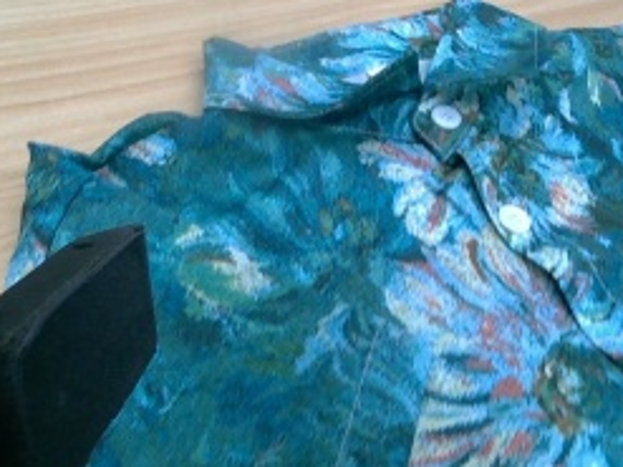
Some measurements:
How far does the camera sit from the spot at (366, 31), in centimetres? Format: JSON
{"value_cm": 25.6}
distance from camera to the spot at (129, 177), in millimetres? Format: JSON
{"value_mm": 190}
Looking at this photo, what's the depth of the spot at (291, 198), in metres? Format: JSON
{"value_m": 0.189}
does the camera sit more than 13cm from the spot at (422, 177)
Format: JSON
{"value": true}
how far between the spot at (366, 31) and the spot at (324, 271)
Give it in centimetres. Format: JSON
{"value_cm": 13.2}
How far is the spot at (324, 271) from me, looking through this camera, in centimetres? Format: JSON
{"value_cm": 18.2}
